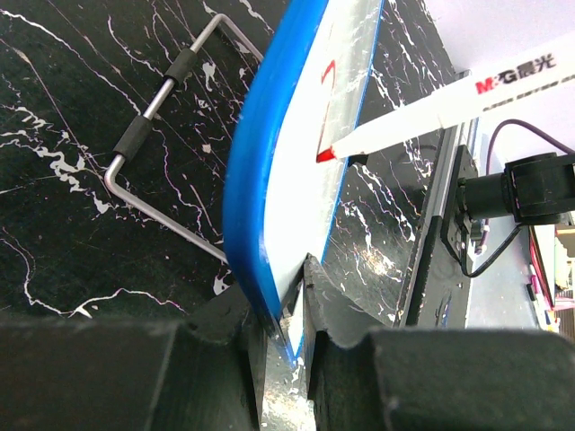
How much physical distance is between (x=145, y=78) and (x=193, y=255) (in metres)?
0.108

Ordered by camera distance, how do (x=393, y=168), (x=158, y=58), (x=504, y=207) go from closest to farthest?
(x=158, y=58) < (x=393, y=168) < (x=504, y=207)

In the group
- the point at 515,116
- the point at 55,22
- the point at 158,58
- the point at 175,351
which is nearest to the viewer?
the point at 175,351

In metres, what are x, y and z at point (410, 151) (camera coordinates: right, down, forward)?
(0.153, -0.085, 0.441)

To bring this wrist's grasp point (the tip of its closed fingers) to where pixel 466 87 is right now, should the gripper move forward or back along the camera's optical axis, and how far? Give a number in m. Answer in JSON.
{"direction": "back", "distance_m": 0.067}

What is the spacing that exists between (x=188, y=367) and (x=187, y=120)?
20.0cm

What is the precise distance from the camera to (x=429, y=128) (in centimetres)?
8.9

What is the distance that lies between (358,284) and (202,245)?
0.168m

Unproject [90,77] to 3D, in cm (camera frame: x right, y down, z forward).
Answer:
(-10.5, -7.4, 18.3)

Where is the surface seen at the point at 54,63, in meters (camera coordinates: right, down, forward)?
(-0.116, -0.077, 0.172)

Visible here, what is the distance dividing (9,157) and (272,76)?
0.511 ft

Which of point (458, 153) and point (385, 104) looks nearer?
point (385, 104)

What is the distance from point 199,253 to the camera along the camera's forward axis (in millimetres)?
214

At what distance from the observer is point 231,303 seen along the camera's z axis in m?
0.096

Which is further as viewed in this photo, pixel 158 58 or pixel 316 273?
pixel 158 58

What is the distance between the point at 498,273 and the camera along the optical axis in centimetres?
62.2

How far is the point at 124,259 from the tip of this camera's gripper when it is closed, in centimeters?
9.0

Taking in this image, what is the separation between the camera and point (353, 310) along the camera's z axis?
0.304ft

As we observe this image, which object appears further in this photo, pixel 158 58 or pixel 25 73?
pixel 158 58

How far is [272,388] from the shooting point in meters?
0.238

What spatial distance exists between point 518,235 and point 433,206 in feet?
1.398

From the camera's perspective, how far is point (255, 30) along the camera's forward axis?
0.902 feet

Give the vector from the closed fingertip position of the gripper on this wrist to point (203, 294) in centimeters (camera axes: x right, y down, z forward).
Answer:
(-5.0, 2.6, 6.3)

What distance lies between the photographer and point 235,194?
0.187 ft

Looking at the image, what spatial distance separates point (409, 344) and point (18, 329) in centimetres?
3.8

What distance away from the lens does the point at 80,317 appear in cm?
16.4

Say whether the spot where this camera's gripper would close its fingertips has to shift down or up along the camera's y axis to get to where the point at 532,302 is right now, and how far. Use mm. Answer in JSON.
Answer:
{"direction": "down", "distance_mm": 167}
